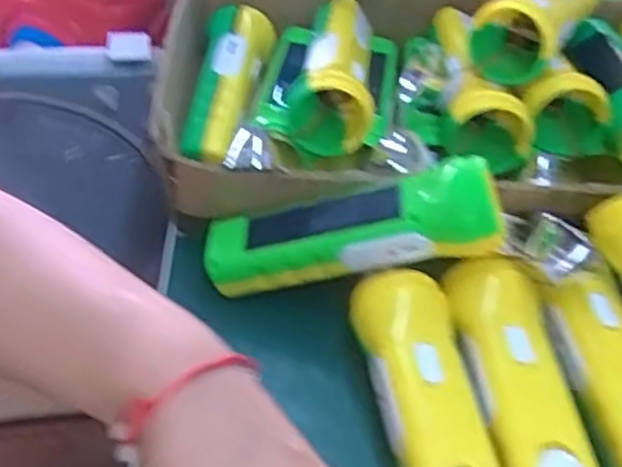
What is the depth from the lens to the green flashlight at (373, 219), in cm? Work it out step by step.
Edges: (203, 251), (500, 202)
True size across the view: about 16.8 cm
Size in the image = sqrt((500 - 203)^2 + (251 - 202)^2) = 301 px
Focal length: about 740 px
Depth = focal length * true size / size in the image = 740 * 16.8 / 301 = 41.3 cm
